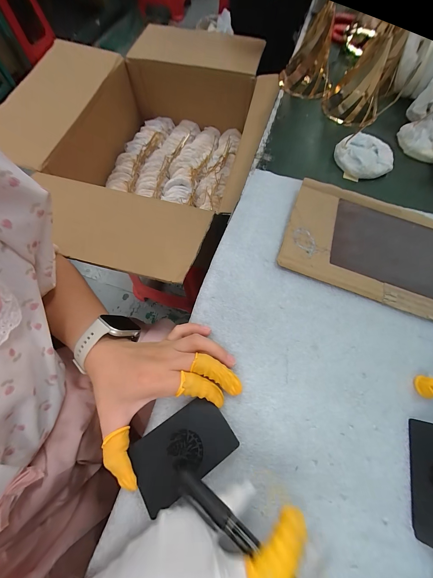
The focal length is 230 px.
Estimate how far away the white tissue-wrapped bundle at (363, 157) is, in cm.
34.3
